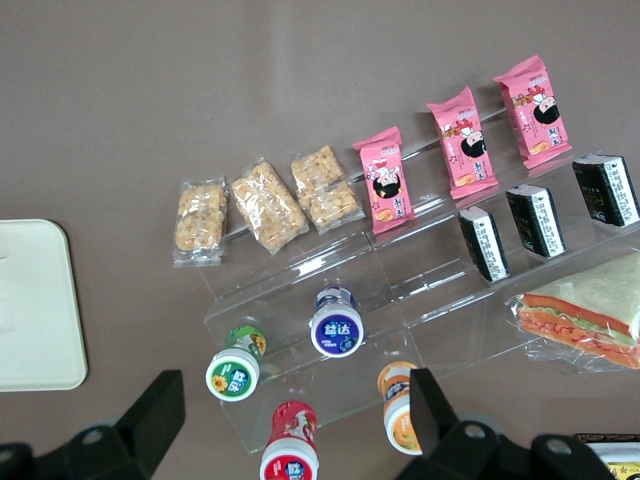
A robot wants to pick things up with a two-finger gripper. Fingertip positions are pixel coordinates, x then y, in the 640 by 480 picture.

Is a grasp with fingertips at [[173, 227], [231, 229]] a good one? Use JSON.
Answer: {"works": true}

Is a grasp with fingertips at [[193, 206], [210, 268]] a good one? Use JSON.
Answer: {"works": false, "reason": "slips"}

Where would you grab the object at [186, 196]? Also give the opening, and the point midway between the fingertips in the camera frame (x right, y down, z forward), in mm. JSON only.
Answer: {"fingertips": [[171, 221], [233, 222]], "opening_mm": 86, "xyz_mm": [-167, -25, 527]}

